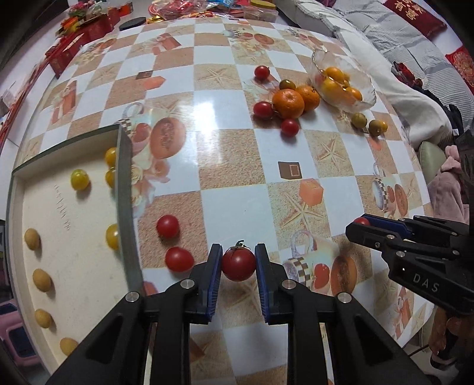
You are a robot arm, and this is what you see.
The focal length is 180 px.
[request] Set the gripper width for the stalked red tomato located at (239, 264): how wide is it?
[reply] 0.022 meters wide.
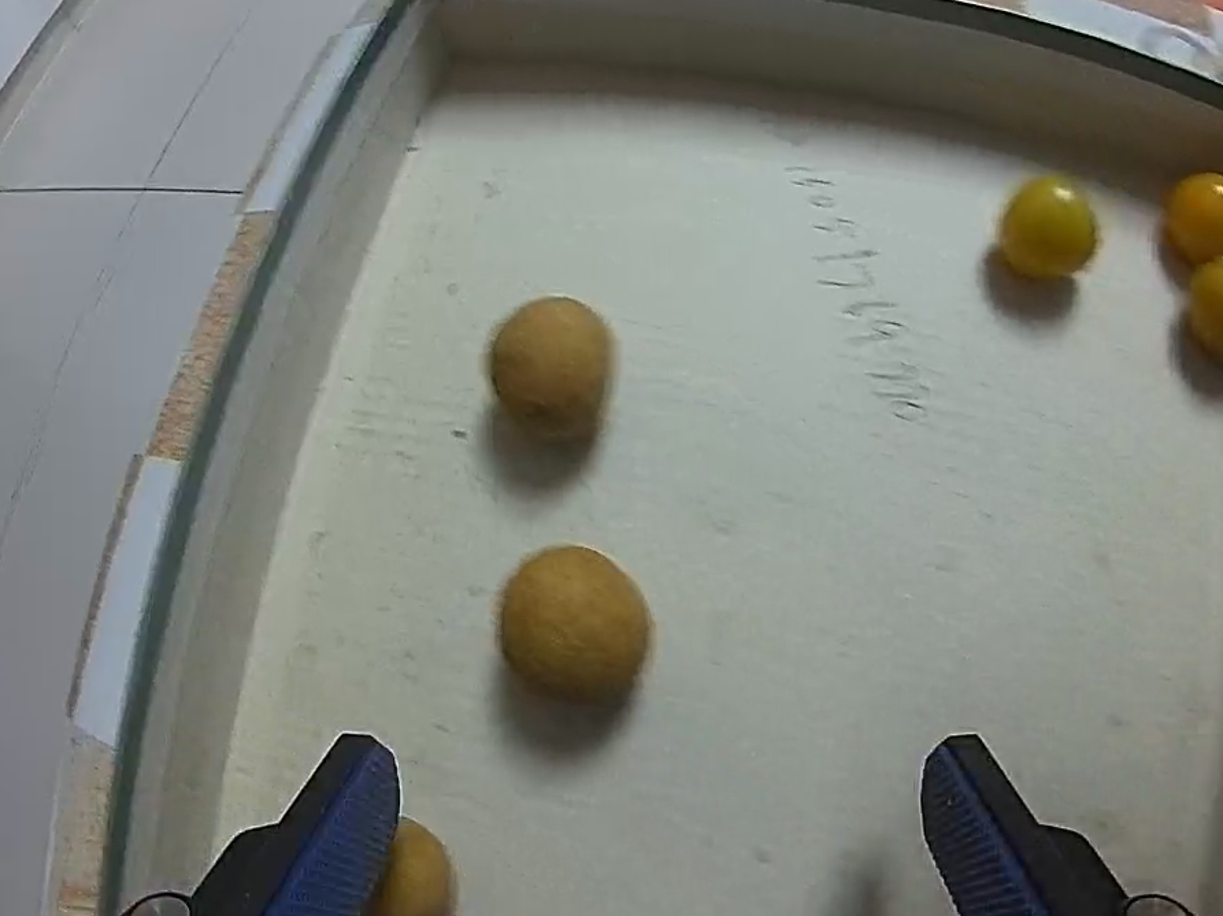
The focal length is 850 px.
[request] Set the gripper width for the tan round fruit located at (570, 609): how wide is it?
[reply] 0.025 meters wide.
